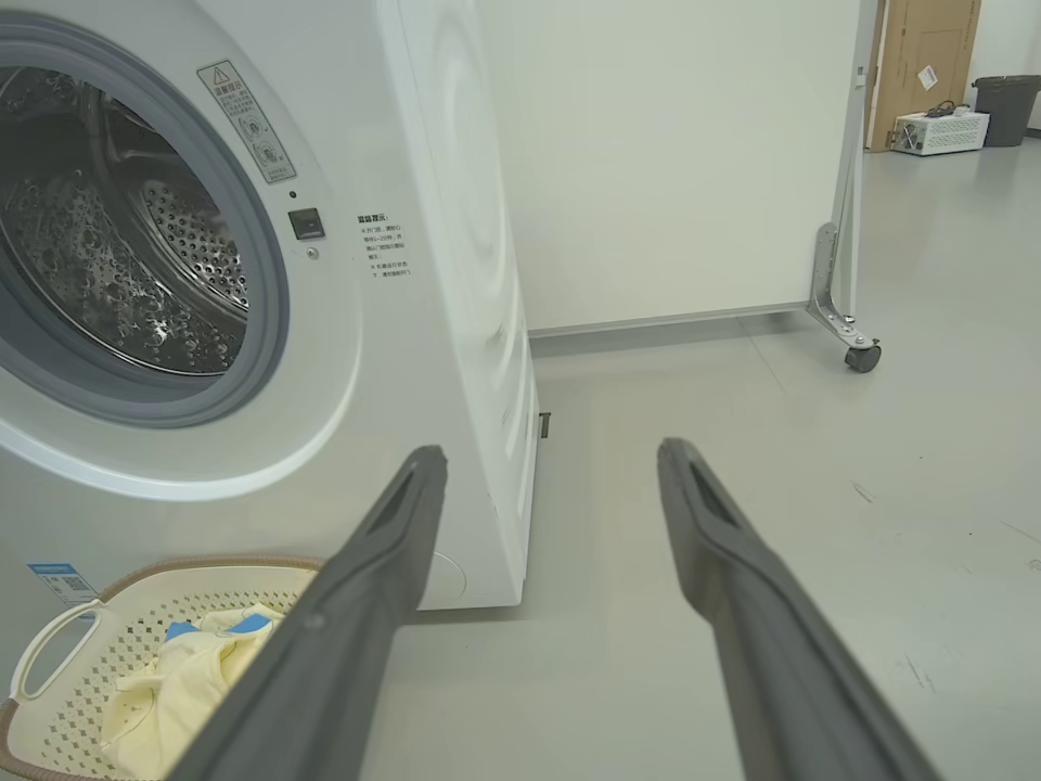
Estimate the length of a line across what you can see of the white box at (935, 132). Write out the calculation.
Real span: about 39.8 cm
Edge pixels: (893, 137), (986, 128)
Span in pixels = sqrt((986 - 893)^2 + (137 - 128)^2) = 93 px
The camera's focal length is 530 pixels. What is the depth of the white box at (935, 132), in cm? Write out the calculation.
Distance = focal length * real span / span in pixels = 530 * 39.8 / 93 = 226.8 cm
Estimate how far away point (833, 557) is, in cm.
69.6
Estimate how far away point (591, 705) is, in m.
0.573
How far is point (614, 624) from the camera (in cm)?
65.2
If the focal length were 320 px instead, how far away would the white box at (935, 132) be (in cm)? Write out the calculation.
Distance = focal length * real span / span in pixels = 320 * 39.8 / 93 = 136.9 cm
